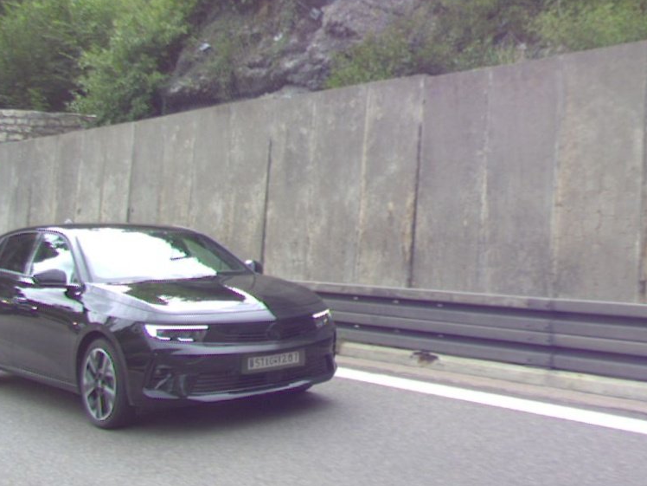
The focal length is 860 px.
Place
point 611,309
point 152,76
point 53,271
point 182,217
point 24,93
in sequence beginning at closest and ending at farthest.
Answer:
point 611,309
point 53,271
point 182,217
point 152,76
point 24,93

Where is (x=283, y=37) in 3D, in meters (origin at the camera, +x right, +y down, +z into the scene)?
(-0.73, -3.80, 16.78)

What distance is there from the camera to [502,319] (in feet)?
26.1

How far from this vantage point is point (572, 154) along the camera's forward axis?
8147 millimetres

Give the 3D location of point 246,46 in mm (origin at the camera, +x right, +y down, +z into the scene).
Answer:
(-1476, -3785, 17564)

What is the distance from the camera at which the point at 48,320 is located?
25.2ft

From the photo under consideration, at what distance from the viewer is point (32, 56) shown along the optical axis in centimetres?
3551

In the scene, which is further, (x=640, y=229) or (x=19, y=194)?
(x=19, y=194)

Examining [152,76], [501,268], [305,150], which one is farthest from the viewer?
[152,76]

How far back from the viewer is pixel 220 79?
17556 millimetres

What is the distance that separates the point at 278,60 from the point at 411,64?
4444 millimetres

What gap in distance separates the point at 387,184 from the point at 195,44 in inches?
360

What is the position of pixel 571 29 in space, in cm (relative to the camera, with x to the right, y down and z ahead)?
(361, -303, 1215)

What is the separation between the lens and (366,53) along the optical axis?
13464mm

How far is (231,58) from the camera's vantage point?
58.2 ft

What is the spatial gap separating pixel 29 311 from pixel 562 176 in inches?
191

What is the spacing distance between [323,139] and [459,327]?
12.3 ft

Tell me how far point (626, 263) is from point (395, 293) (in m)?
2.57

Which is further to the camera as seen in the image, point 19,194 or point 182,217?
point 19,194

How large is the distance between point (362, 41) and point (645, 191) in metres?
9.12

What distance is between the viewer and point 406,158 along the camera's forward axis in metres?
10.0

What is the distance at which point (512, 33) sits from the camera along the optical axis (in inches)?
582

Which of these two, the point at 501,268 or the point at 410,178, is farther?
the point at 410,178
